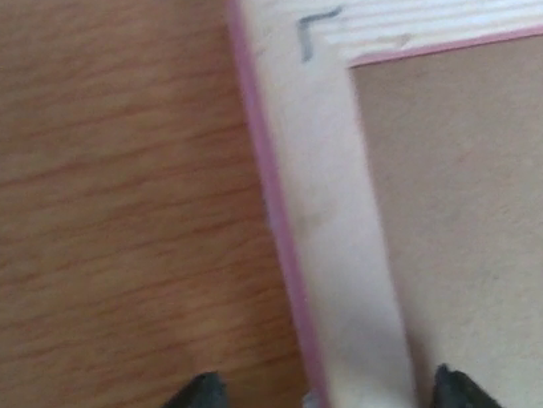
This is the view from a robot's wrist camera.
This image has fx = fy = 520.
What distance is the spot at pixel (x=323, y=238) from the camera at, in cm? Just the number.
8.3
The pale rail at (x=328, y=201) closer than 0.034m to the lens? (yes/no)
No
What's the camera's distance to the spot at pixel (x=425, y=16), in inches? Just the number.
3.3
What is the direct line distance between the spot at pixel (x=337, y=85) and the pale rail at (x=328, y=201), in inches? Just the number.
0.7
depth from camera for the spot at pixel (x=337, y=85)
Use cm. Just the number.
8.2
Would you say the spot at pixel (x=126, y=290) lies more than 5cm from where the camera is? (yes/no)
Yes
